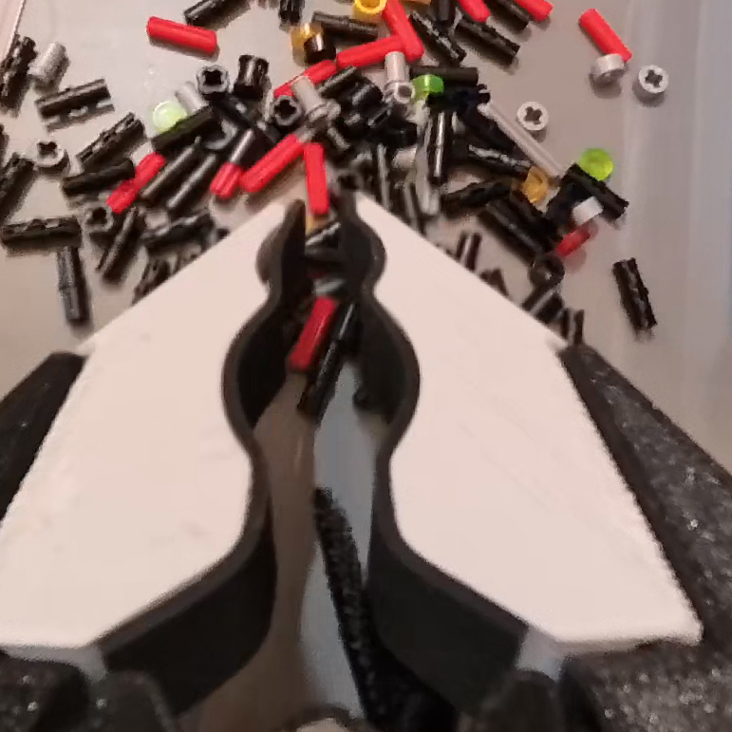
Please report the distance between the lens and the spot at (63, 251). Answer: The camera is 15.4 centimetres from the spot at (63, 251).
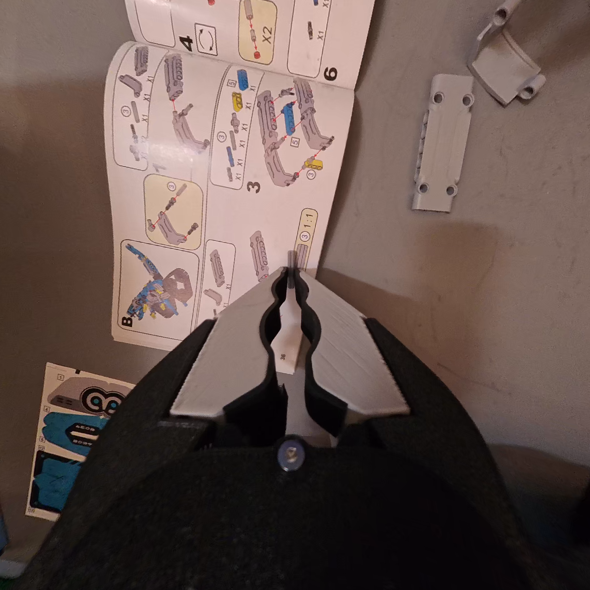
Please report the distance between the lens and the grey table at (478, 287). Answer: The camera is 16.4 centimetres from the grey table at (478, 287).
